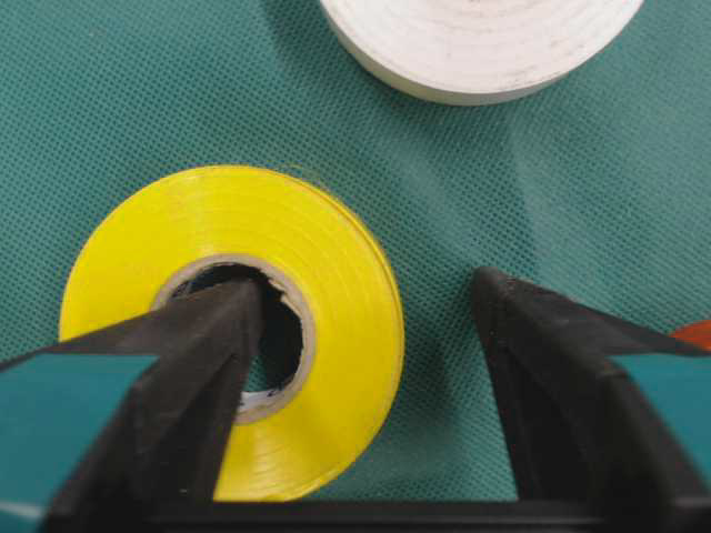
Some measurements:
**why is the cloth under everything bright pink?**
the cloth is actually teal green, not pink.

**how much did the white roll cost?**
can't tell from the photo

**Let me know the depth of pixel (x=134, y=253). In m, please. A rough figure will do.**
0.15m.

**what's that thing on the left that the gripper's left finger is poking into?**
a roll of yellow tape

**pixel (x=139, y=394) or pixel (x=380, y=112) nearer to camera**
Pixel (x=139, y=394).

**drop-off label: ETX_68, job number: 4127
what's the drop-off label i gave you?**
the drop-off label is ETX_68.

